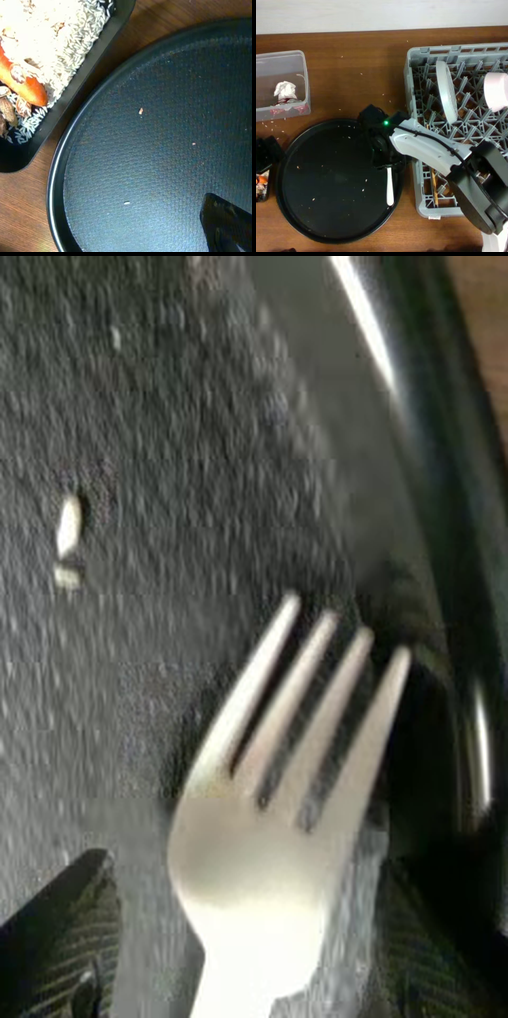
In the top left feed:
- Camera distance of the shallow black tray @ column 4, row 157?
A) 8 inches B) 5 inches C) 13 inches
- A)
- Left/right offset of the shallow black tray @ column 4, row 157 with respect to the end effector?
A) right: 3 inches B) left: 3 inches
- B)
